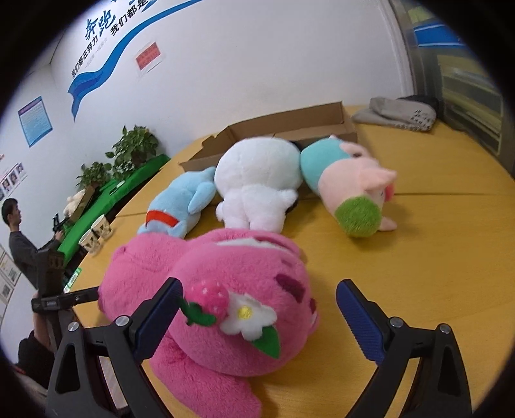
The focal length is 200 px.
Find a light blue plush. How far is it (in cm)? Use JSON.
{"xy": [322, 153], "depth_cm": 27.5}
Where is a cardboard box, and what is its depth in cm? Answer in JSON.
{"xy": [303, 126], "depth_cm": 64.8}
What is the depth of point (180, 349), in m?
0.149
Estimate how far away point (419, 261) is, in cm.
18.5
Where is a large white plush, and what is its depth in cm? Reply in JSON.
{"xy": [258, 177], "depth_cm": 29.4}
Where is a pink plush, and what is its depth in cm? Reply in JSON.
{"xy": [204, 365], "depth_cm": 12.7}
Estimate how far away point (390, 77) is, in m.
0.614
